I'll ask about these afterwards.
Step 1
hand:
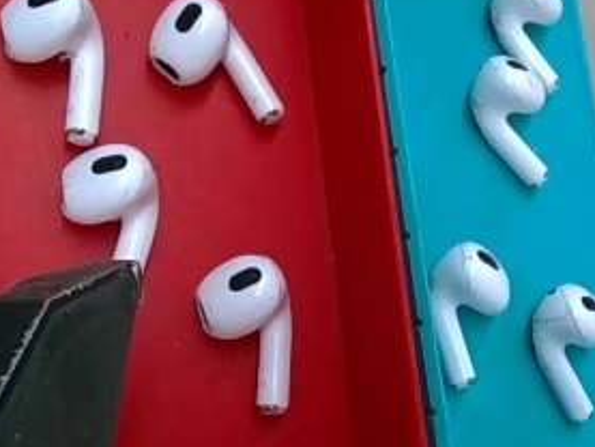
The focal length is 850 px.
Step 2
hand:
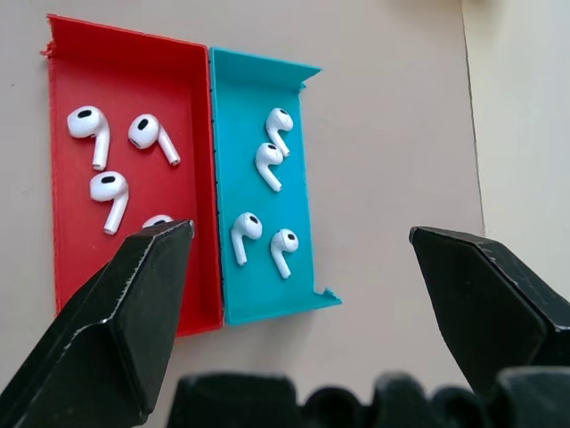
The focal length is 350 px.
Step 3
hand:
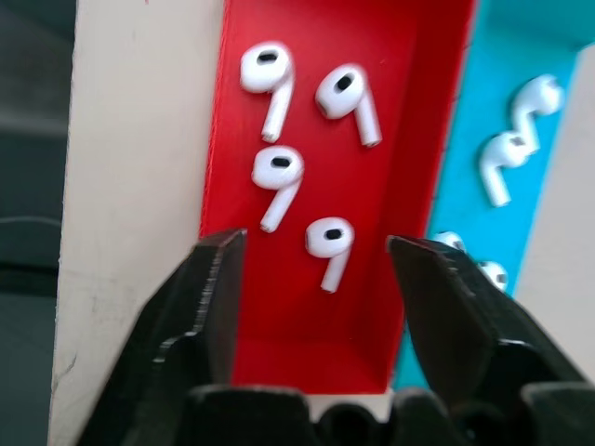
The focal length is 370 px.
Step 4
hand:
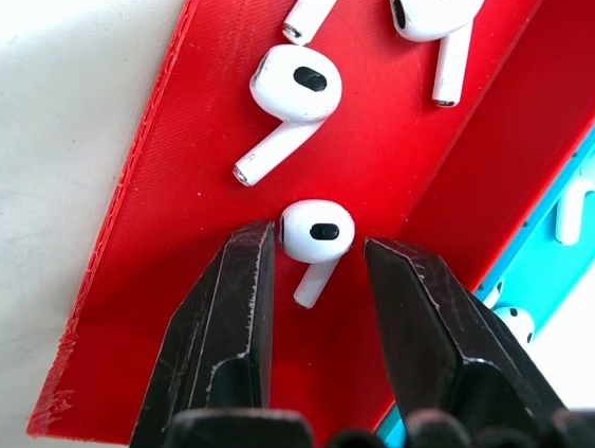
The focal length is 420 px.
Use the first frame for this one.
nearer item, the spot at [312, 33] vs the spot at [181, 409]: The spot at [181, 409].
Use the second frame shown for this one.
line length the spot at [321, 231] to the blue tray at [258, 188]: 5.5 cm.
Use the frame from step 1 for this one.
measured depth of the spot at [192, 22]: 17.0 cm.
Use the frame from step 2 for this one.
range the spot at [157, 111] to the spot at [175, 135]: 1.6 cm.
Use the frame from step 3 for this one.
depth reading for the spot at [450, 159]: 15.4 cm.
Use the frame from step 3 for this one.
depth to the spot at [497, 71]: 14.9 cm.
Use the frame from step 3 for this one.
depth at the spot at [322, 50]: 13.3 cm.
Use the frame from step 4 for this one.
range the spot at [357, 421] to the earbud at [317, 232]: 4.5 cm.
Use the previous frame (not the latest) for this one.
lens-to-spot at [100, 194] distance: 13.2 cm.
